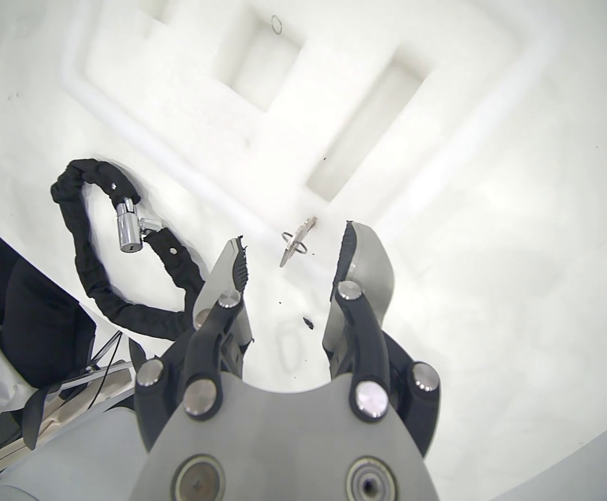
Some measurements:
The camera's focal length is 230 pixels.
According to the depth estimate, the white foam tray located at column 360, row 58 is 5.0 inches from the camera.
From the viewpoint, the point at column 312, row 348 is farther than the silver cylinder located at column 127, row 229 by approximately 1.3 inches.
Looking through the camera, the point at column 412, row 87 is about 4.9 inches away.
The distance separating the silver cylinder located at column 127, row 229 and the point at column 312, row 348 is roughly 8.5 inches.
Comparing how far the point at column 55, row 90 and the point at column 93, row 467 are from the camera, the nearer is the point at column 55, row 90.
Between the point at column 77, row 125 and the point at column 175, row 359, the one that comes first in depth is the point at column 175, row 359.
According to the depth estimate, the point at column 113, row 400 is 17.8 inches from the camera.
